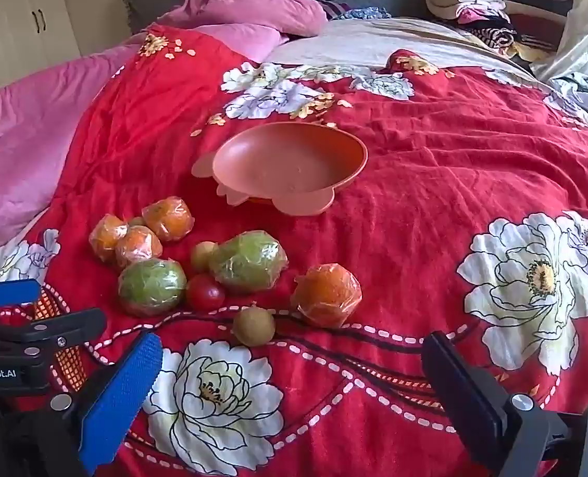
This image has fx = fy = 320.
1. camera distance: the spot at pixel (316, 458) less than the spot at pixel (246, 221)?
yes
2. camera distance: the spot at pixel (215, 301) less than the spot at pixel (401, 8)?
yes
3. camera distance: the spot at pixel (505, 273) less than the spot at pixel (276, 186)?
yes
